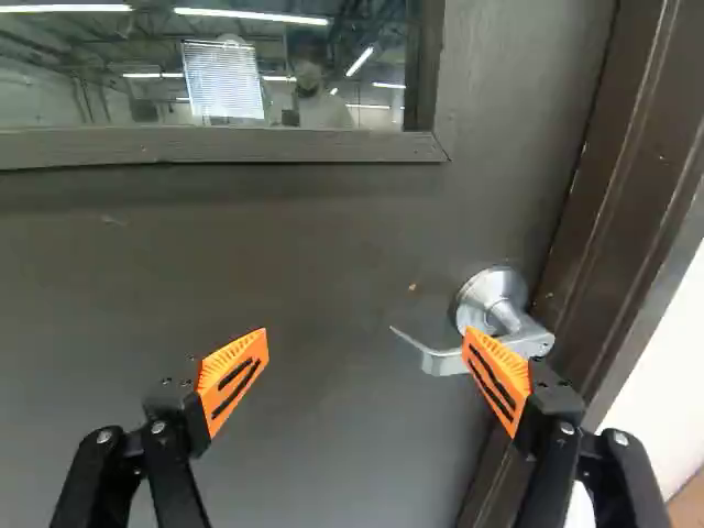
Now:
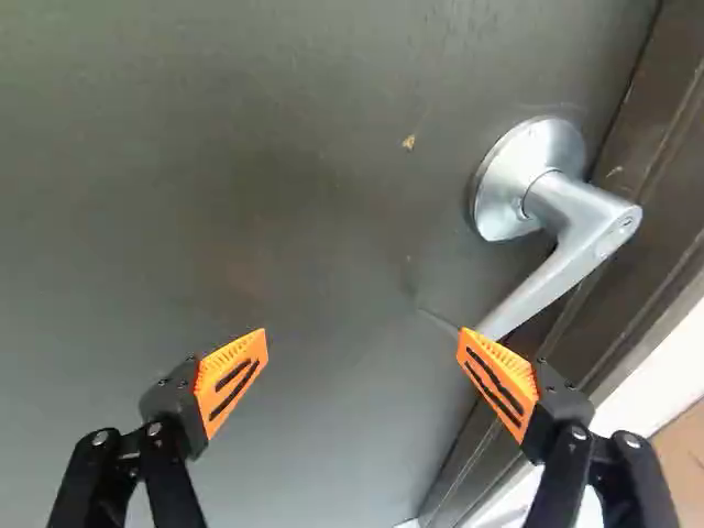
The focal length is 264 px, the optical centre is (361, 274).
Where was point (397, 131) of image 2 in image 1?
[406, 280]
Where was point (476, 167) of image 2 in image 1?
[457, 292]
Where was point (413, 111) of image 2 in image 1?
[415, 270]
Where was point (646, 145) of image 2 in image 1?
[567, 283]
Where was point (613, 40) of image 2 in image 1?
[537, 224]
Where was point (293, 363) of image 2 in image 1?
[327, 422]
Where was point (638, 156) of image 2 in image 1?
[563, 288]
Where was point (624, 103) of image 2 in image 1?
[552, 255]
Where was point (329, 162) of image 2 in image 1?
[366, 297]
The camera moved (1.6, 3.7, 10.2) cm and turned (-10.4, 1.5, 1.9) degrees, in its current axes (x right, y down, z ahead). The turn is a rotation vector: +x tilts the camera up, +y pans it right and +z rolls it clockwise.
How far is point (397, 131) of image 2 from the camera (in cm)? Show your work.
Same point in image 1: (406, 280)
Lens distortion: small
Without the rotation = (406, 280) rotated by (10.4, -1.5, -1.9) degrees = (399, 230)
Parallax in y = 230 - 131 = 99 px
Pixels from centre = 230 - 274 = -44 px
Depth = (focal length * move down - pixels from centre * move ahead) / parallax = (264 * 3.7 - (-44) * 10.2) / 99 = (976.8 - (-448.8)) / 99 = 1425.6 / 99 = 14.4 cm
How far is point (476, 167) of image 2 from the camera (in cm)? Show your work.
Same point in image 1: (457, 292)
Lens distortion: small
Without the rotation = (457, 292) rotated by (10.4, -1.5, -1.9) degrees = (449, 241)
Parallax in y = 241 - 167 = 74 px
Pixels from centre = 241 - 274 = -33 px
Depth = (focal length * move down - pixels from centre * move ahead) / parallax = (264 * 3.7 - (-33) * 10.2) / 74 = (976.8 - (-336.6)) / 74 = 1313.4 / 74 = 17.7 cm
